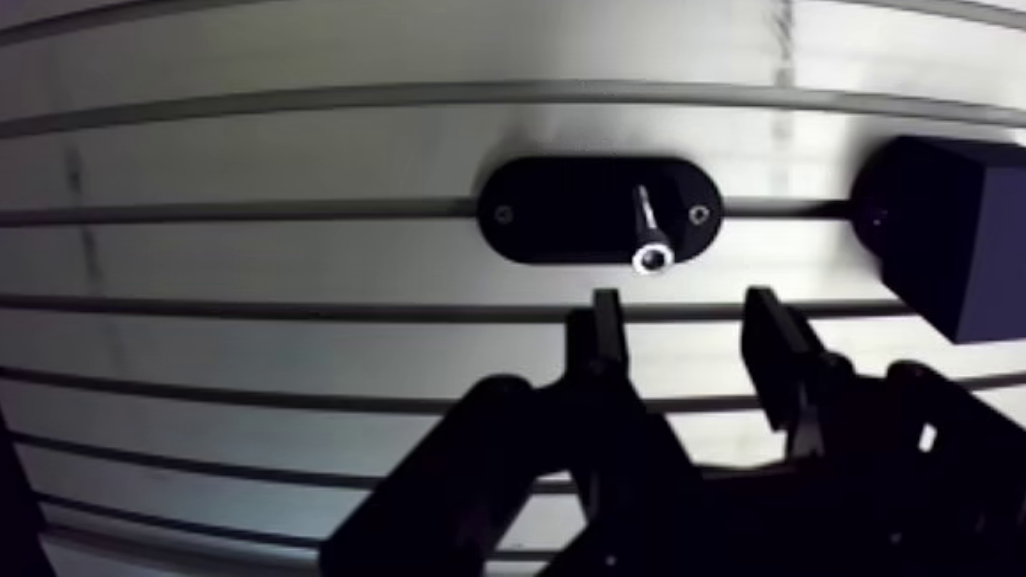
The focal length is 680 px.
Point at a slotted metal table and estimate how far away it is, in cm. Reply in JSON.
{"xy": [260, 141], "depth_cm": 28.2}
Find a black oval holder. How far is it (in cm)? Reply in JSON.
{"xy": [542, 212], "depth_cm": 28.2}
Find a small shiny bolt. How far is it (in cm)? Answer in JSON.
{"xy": [650, 233], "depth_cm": 25.0}
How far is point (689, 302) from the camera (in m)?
0.31
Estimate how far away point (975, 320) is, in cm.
23.9
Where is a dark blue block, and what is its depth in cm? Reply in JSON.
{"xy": [987, 238], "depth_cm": 22.9}
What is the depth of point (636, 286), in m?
0.31
